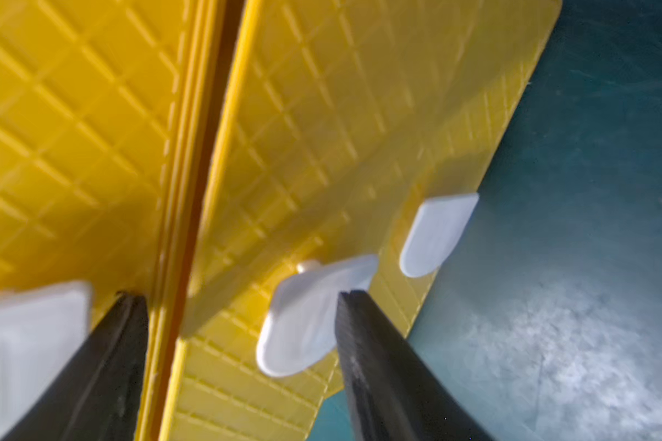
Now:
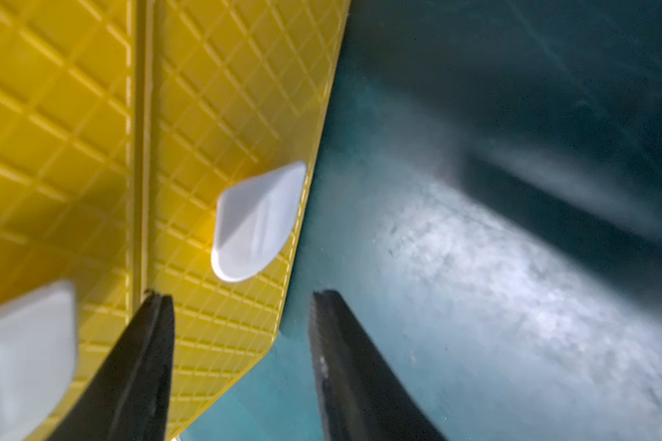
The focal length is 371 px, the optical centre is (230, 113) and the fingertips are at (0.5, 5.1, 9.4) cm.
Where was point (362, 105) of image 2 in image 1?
[529, 156]
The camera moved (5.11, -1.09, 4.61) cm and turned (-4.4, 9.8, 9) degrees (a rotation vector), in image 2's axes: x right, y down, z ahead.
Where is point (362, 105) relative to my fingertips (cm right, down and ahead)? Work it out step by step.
Same point in image 1: (529, 156)
Lens distortion: small
Without the rotation = (529, 156) rotated by (4.4, -9.8, -9) degrees = (437, 87)
Disparity in x = 437 − 362 = 75 px
Pixels from centre = 437 − 230 = 207 px
Depth = (focal length × move right − pixels from centre × move ahead) ÷ disparity = (371 × 5.11 − 207 × 4.61) ÷ 75 = (1895.81 − 954.27) ÷ 75 = 941.54 ÷ 75 = 12.6 cm
Right of the camera = (x − centre x) × depth ÷ focal length = (362 − 230) × 12.6 ÷ 371 = 4.5 cm
Down from the camera = (y − centre y) × depth ÷ focal length = (105 − 113) × 12.6 ÷ 371 = -0.3 cm
From the fingertips = (right, down, depth) − fingertips = (4.5, -0.3, 12.6) − (0.5, 5.1, 9.4) = (4.0, -5.4, 3.2) cm
Would closing now pinch that exact spot? no
